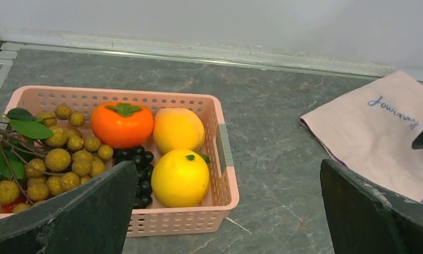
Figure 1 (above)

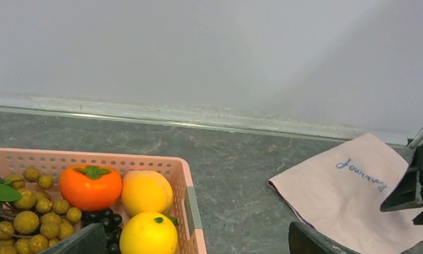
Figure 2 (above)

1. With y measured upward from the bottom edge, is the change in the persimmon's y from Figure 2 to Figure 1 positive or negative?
positive
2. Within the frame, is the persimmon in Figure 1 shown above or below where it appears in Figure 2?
above
